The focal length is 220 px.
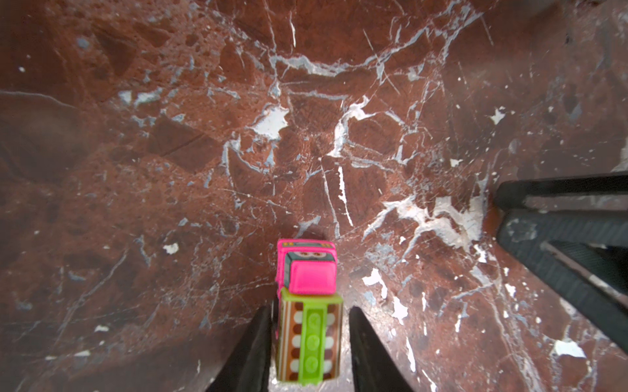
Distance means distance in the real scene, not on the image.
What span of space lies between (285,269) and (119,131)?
10.2 cm

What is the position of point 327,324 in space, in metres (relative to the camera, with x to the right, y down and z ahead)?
(0.006, 0.048, 0.086)

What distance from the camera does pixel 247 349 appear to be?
0.070 m

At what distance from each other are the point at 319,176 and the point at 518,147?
0.485 ft

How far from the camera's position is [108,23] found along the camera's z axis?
4.31 inches

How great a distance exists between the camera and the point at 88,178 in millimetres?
103

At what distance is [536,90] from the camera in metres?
0.165

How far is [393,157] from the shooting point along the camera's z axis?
136 mm

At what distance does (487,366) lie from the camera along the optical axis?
13.8 cm

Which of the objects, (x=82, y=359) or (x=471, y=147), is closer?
(x=82, y=359)

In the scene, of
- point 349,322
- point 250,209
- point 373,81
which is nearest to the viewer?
point 349,322

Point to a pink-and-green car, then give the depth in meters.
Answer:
(307, 268), 0.091 meters

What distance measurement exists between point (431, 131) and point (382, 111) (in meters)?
0.035

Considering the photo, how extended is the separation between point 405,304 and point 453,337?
38mm

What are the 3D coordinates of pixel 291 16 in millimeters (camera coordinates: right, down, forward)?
(-12, -98, 130)

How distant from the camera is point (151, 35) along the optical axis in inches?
4.45

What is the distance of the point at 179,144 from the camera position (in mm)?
112

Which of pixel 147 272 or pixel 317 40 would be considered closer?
pixel 147 272
